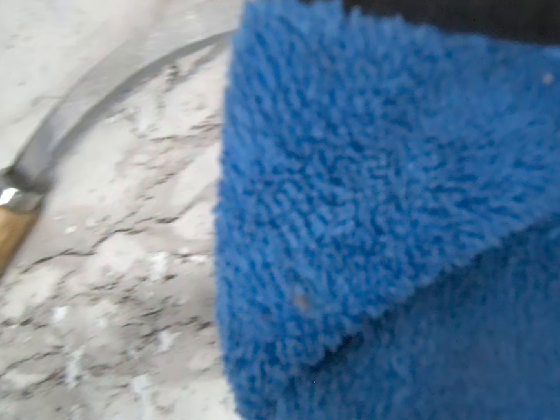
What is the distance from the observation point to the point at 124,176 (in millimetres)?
179

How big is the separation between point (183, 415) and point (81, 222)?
0.082 meters

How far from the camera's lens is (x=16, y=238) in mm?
188

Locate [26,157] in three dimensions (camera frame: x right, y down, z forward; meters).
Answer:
(-0.100, -0.020, 0.186)

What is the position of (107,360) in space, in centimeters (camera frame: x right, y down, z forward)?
(-6.4, 5.3, 17.5)

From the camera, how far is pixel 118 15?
18.7 centimetres

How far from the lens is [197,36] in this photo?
16.1 cm

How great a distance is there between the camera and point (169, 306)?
16.6 cm

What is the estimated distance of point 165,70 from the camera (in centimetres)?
17.5

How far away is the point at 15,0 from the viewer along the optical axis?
21.0cm

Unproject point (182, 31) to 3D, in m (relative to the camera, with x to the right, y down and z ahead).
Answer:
(-0.035, -0.062, 0.164)

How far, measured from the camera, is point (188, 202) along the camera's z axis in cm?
16.6

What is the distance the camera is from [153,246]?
0.560 feet

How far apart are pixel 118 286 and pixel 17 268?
0.171ft
